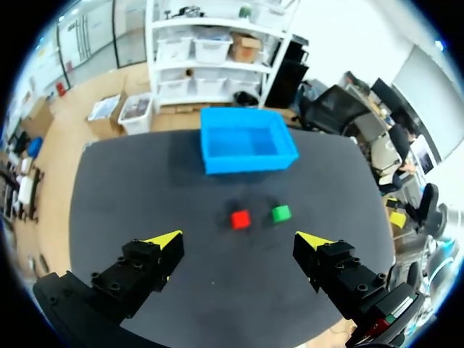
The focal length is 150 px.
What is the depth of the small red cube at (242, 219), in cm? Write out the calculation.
True span ≈ 3.7 cm
Opposite edges: (231, 221), (249, 218)
Span in the image = sqrt((249 - 231)^2 + (221 - 218)^2) = 18 px
Depth = focal length * true span / span in the image = 150 * 3.7 / 18 = 30.8 cm
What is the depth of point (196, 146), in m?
0.39
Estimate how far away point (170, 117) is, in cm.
135.7
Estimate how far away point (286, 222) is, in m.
0.35
